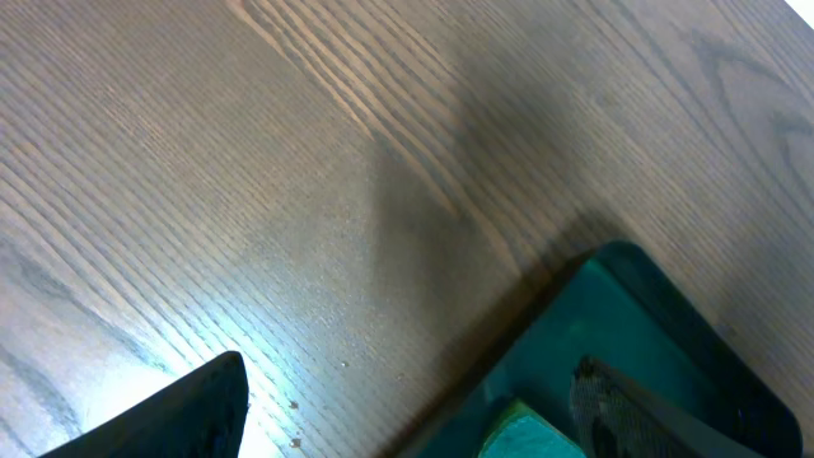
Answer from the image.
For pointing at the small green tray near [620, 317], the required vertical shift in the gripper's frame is down.
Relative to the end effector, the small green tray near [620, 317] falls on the right.
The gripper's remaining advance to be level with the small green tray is 15.9cm.
